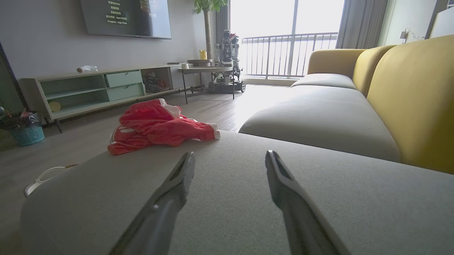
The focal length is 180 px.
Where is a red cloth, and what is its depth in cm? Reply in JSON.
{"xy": [155, 125], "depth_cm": 44.7}
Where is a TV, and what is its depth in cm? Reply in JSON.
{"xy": [125, 18], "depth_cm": 218.9}
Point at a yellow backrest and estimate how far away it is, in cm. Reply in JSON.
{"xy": [410, 97], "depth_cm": 57.9}
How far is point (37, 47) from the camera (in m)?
1.616
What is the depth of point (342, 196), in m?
0.278
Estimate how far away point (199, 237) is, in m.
0.227
